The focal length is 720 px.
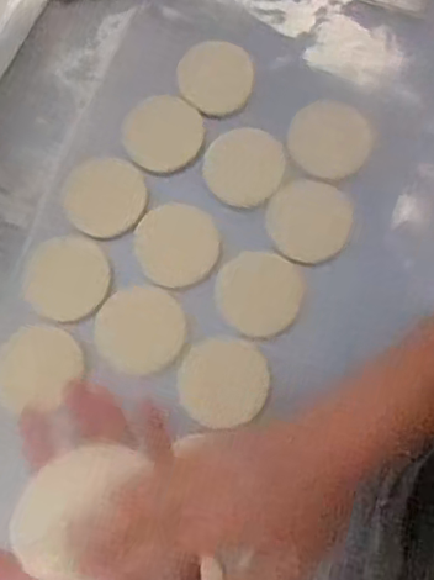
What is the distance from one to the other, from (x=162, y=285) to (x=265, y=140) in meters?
0.211

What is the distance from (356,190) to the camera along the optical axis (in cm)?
82.8

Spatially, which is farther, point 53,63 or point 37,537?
point 53,63

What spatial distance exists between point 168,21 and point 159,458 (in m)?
0.587

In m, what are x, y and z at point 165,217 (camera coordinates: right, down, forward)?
(-0.059, -0.086, 0.837)

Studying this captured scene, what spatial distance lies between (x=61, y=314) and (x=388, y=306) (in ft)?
1.210

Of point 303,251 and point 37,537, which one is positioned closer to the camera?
point 37,537

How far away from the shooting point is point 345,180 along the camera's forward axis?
831 millimetres

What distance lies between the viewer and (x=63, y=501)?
495mm

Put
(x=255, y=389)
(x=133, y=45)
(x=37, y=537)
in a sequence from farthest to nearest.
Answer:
1. (x=133, y=45)
2. (x=255, y=389)
3. (x=37, y=537)

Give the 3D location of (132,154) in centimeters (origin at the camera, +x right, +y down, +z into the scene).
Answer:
(-10.0, -16.2, 85.1)

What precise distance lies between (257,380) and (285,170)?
24.2 cm

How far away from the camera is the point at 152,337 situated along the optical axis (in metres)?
0.794

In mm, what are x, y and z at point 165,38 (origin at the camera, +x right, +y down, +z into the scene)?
(-65, -315, 877)

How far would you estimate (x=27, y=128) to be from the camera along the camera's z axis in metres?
0.869

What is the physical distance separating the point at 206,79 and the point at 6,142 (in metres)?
0.249

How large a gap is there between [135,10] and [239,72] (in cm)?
15.7

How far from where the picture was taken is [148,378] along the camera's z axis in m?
0.787

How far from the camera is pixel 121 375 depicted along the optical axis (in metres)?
0.783

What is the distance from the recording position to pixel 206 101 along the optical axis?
0.858 meters

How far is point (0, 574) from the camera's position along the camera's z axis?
1.637 ft

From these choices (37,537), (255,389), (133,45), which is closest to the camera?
(37,537)

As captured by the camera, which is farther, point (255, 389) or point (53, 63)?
point (53, 63)
